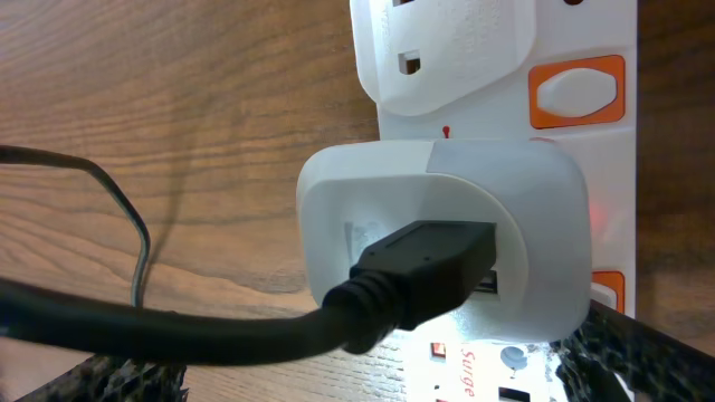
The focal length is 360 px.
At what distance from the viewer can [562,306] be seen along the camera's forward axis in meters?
0.068

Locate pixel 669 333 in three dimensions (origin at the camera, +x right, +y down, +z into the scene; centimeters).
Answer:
(9.5, 4.1, 10.8)

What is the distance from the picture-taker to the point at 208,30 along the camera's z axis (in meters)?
0.171

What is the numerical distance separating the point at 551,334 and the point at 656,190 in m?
0.063

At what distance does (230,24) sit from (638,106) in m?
0.160

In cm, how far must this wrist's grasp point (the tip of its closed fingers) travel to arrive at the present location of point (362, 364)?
8.2

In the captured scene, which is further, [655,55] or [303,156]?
[303,156]

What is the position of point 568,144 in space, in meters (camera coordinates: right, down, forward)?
(0.053, -0.014, 0.090)

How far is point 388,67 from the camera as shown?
0.335 feet

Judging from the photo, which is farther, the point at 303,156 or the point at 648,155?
the point at 303,156

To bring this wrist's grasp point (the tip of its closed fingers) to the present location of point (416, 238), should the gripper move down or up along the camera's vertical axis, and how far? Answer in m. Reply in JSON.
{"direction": "up", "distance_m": 0.028}

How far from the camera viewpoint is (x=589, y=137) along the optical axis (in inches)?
3.50

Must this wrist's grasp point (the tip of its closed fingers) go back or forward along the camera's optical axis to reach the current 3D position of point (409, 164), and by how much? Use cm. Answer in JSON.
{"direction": "back", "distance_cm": 2.0}

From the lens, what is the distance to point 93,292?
0.275 meters

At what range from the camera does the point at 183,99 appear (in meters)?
0.188

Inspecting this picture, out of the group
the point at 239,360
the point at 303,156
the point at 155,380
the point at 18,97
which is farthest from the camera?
the point at 18,97

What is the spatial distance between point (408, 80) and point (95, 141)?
22.7 centimetres

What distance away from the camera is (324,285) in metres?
0.094

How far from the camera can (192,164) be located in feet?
0.637

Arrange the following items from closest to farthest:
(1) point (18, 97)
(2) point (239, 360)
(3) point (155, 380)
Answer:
(2) point (239, 360)
(3) point (155, 380)
(1) point (18, 97)

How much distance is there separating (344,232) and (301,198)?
16 millimetres

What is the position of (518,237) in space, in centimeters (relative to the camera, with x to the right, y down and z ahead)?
(3.0, 0.7, 6.6)

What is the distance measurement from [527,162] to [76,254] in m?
0.325

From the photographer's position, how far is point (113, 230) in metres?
0.244

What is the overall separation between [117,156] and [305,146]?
144 millimetres

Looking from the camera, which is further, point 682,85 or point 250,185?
point 250,185

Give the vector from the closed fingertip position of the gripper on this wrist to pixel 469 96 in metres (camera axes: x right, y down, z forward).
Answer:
(0.031, -0.062, 0.000)
